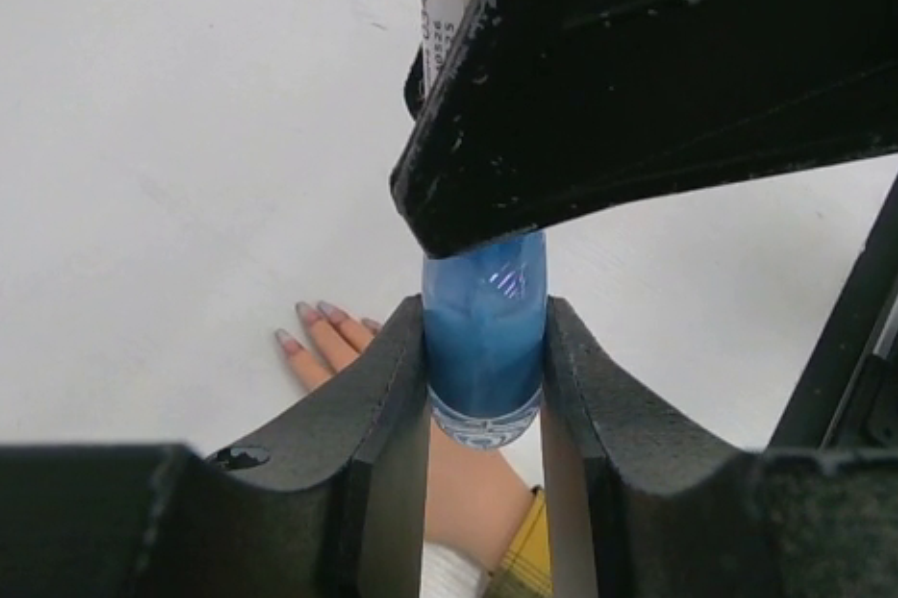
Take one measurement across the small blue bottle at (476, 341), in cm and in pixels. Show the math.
Actual size: about 1.8 cm
Endpoints: (425, 341), (543, 341)
Size in the image = 543 - 425 = 118 px
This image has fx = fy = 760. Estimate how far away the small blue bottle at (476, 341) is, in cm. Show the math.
Depth = focal length * actual size / size in the image = 760 * 1.8 / 118 = 11.6 cm
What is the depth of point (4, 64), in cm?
53.7
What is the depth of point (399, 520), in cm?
9.0
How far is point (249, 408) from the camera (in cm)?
46.3
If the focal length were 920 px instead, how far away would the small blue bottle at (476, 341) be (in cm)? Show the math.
Depth = focal length * actual size / size in the image = 920 * 1.8 / 118 = 14.0 cm
